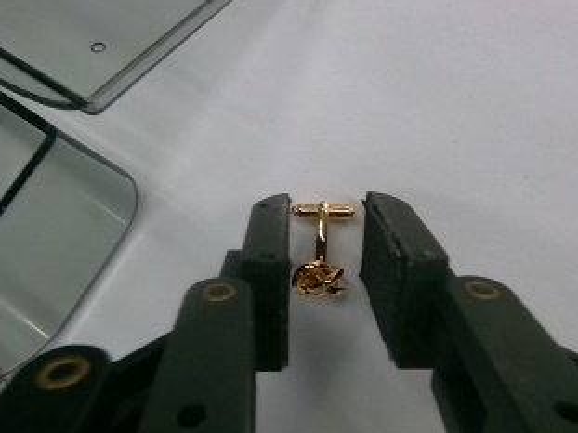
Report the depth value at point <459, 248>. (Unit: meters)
Along the camera's viewing axis, point <459, 248> is 0.106 meters out.
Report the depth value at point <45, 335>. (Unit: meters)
Along the camera's viewing axis, point <45, 335> is 0.115 meters out.
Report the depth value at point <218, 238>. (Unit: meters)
Along the camera's viewing axis, point <218, 238> is 0.116 meters out.
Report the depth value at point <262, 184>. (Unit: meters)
Along the camera's viewing axis, point <262, 184> is 0.117 meters out.
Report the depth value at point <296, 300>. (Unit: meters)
Along the camera's viewing axis, point <296, 300> is 0.109 meters out.
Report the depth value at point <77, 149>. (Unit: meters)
Along the camera's viewing axis, point <77, 149> is 0.126 meters out.
